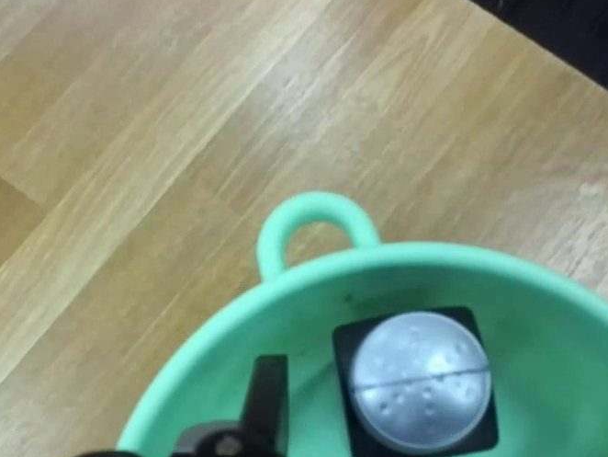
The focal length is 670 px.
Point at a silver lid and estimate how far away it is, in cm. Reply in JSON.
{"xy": [420, 377], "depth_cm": 15.9}
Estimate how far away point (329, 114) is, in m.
0.239
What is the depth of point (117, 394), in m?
0.219
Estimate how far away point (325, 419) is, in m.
0.203
